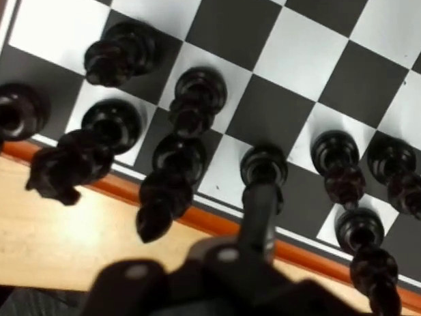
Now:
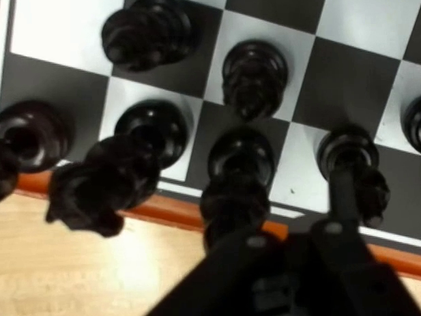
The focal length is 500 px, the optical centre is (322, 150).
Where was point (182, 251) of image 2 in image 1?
[121, 220]
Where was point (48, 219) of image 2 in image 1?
[27, 188]
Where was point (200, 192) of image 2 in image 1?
[143, 177]
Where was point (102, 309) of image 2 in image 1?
[47, 257]
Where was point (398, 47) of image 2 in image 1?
[315, 92]
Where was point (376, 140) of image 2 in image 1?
[288, 159]
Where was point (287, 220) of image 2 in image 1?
[209, 208]
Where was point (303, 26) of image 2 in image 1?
[244, 64]
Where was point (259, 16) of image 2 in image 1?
[211, 51]
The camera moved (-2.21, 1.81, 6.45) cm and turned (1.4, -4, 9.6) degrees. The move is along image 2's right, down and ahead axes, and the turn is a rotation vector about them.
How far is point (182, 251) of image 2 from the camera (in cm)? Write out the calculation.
Match in image 1: (121, 220)
Lens distortion: small
Corrected for the turn = (121, 220) rotated by (-1.4, 4, -9.6) degrees = (175, 260)
Shift in y = 260 - 251 = 9 px, too small to triangulate
Depth: about 26.1 cm
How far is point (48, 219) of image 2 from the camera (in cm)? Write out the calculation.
Match in image 1: (27, 188)
Lens distortion: small
Corrected for the turn = (27, 188) rotated by (-1.4, 4, -9.6) degrees = (82, 243)
Shift in x = 82 - 48 = 34 px
Pixels from centre = 82 - 322 = -240 px
Depth = (focal length * move right - pixels from centre * move ahead) / shift = (500 * (-2.21) - (-240) * 6.45) / 34 = (-1105 - (-1548)) / 34 = 443 / 34 = 13.0 cm
